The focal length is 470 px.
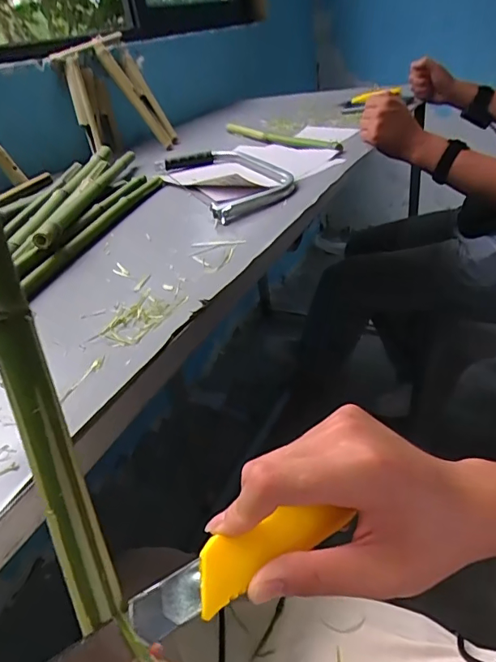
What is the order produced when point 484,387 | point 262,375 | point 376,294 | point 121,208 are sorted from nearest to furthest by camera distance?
1. point 121,208
2. point 376,294
3. point 484,387
4. point 262,375

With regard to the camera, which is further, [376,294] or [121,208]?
[376,294]

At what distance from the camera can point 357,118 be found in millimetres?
1048

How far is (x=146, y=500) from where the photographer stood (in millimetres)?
1128

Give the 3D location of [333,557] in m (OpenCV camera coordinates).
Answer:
(0.040, 0.105, 0.218)

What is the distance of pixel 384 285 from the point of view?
103.1 cm

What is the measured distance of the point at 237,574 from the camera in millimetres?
217

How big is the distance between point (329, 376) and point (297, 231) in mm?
930

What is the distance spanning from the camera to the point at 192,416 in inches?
57.12

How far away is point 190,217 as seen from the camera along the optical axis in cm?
65.0

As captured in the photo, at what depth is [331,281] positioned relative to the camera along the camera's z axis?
111.3cm

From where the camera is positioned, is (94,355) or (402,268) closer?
(94,355)

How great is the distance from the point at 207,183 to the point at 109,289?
33.1cm

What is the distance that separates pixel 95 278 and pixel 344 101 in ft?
3.427

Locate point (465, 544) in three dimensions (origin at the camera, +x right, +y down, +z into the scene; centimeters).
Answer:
(10.9, 10.7, 23.4)

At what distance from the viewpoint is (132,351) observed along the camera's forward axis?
38.7 cm

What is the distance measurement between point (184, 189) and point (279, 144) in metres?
0.277

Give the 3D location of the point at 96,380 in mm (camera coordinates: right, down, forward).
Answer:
(-118, 39, 365)

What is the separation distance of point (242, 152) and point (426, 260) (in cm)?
44.8

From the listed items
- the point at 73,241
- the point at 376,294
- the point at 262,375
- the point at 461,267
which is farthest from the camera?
the point at 262,375

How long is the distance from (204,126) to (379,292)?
2.602ft

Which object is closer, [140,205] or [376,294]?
[140,205]

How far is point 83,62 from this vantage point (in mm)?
1025
